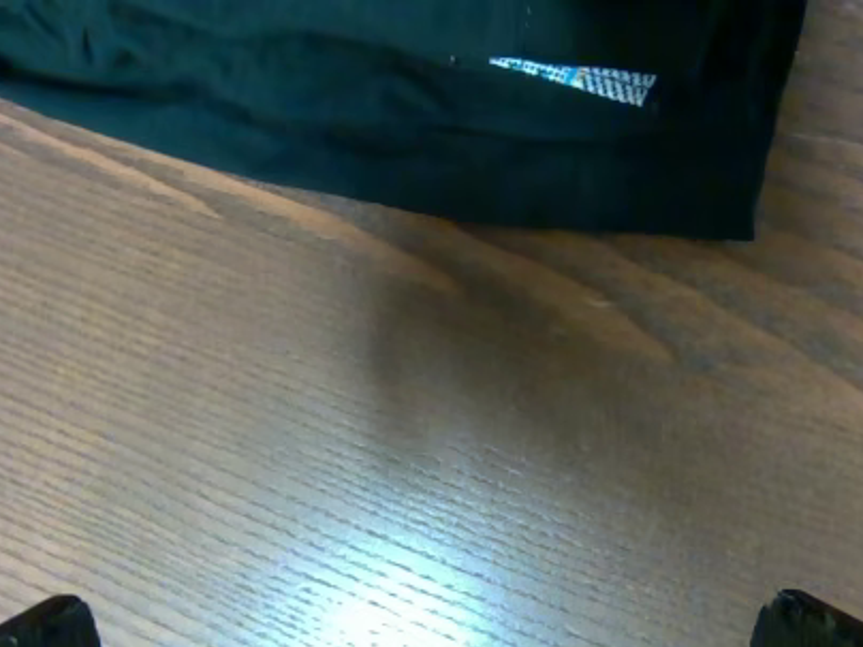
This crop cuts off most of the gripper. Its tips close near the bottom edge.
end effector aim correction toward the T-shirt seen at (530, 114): 1 inch right; 2 inches up.
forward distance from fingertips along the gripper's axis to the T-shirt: 5 inches.
